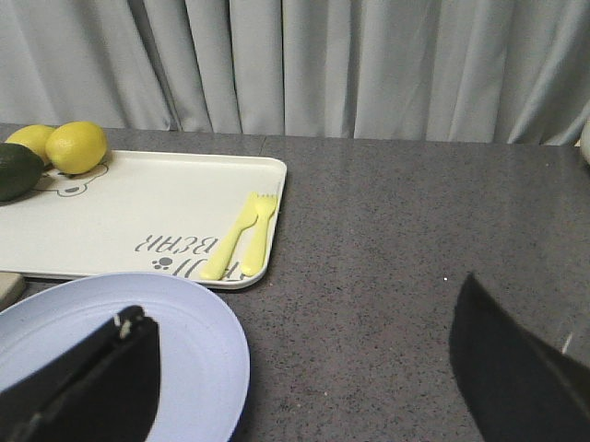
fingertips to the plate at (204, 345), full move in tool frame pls 7.6 cm to the left; 16.2 cm down; 20.9 cm forward
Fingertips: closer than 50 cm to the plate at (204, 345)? yes
